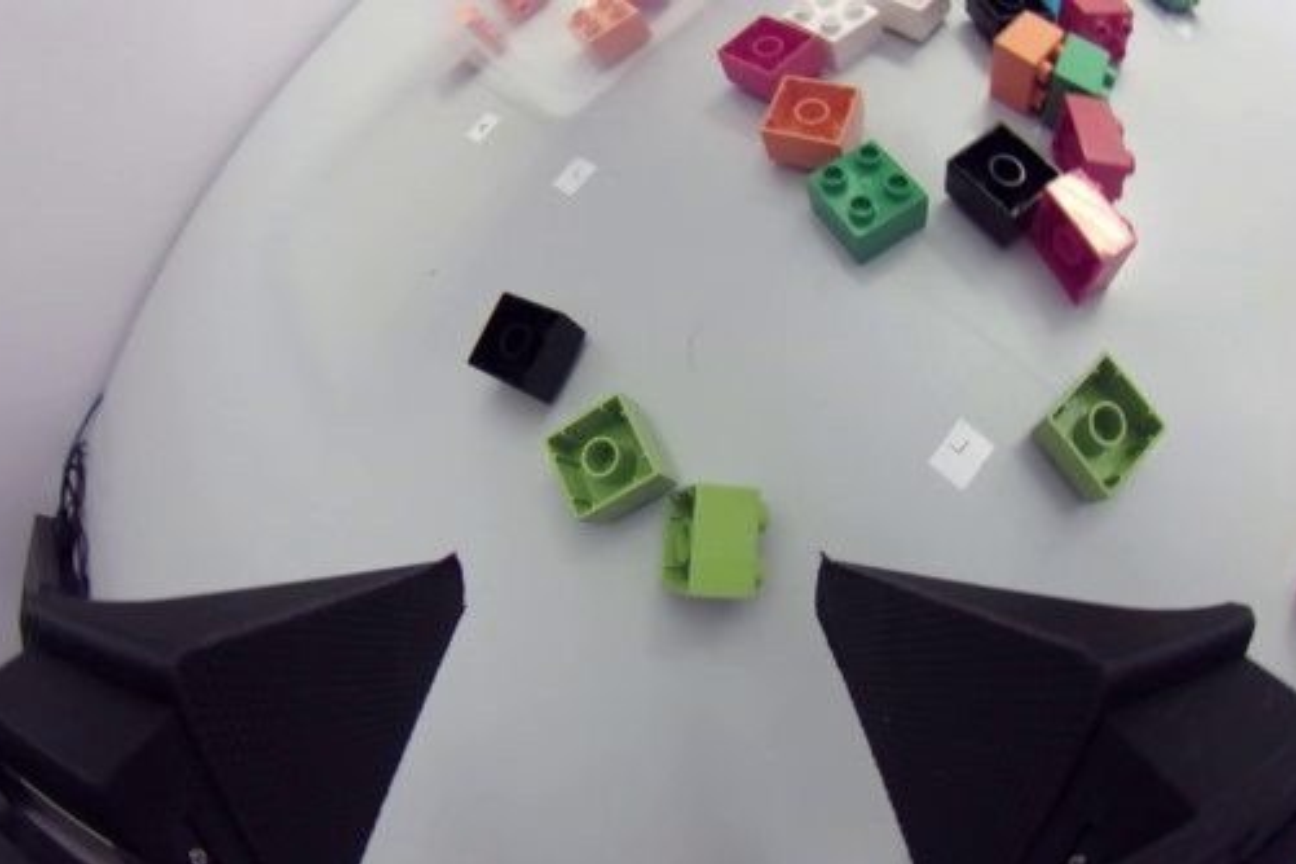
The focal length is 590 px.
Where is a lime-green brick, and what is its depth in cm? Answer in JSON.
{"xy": [715, 541], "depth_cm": 15.7}
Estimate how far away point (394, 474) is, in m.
0.25
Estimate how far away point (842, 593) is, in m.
0.10
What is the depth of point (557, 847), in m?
0.18
